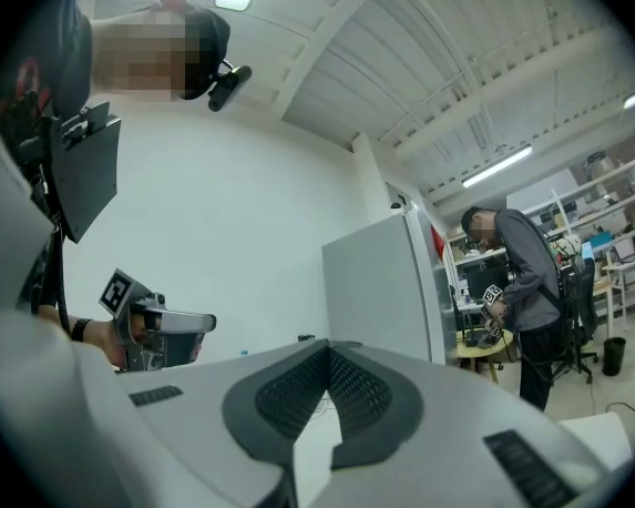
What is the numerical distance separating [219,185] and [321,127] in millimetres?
1367

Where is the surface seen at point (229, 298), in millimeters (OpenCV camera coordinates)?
(-424, 215, 746)

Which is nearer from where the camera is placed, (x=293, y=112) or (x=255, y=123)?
(x=255, y=123)

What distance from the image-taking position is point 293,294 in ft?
3.006

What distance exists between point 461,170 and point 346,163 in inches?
89.15

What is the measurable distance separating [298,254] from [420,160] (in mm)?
2378

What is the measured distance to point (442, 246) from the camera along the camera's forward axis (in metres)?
0.715

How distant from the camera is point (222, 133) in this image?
975 millimetres

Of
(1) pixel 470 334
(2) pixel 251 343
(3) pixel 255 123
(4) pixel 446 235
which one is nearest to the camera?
(2) pixel 251 343

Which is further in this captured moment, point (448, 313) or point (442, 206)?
point (442, 206)

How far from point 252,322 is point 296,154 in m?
1.271

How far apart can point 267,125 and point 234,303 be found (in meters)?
1.417

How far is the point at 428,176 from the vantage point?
237.3cm

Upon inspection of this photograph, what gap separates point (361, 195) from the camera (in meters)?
1.554

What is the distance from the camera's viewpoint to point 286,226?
1.024m

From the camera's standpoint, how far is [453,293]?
184.0 centimetres

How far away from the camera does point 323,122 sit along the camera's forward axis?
1535 millimetres

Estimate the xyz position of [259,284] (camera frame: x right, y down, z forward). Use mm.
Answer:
(-300, 157, 839)

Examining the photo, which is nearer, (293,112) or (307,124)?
(293,112)

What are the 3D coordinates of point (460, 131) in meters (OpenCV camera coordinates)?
(1.812, -1.597, 1.437)

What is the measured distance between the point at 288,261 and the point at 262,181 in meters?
0.560

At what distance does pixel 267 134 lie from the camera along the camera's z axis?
1.182 m

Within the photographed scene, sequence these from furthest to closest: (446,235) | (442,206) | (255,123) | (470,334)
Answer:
(442,206), (446,235), (255,123), (470,334)
